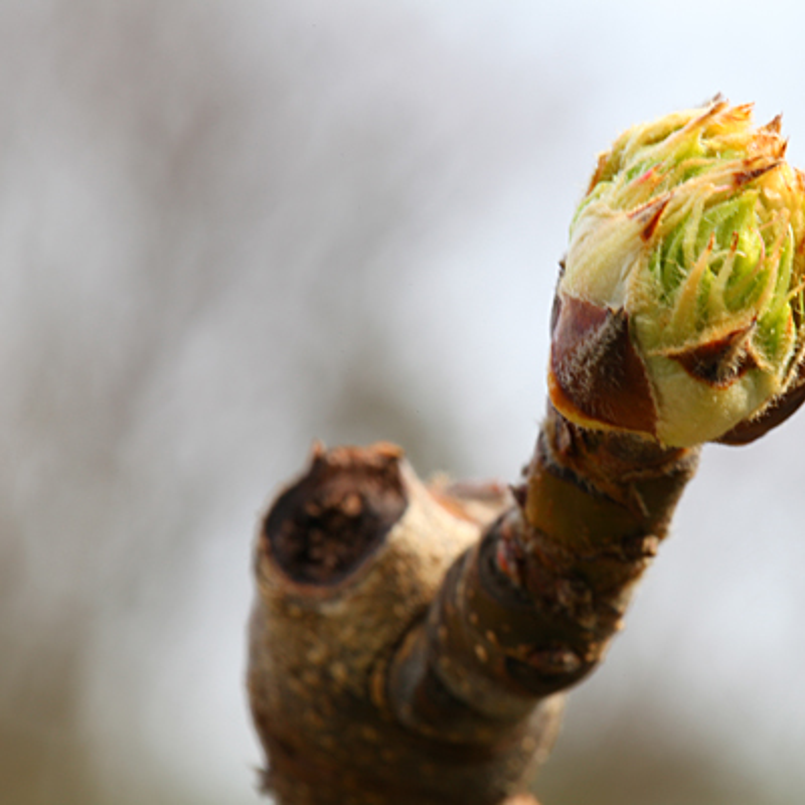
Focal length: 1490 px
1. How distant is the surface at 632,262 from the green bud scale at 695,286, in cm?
About 0.3 cm
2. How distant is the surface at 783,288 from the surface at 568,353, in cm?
About 0.9 cm
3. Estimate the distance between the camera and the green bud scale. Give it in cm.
About 5.8 cm
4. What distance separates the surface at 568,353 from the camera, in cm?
About 6.2 cm
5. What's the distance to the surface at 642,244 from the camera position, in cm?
About 5.9 cm
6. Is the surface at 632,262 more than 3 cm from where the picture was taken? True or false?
True
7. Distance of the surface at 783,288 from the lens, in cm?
About 6.0 cm
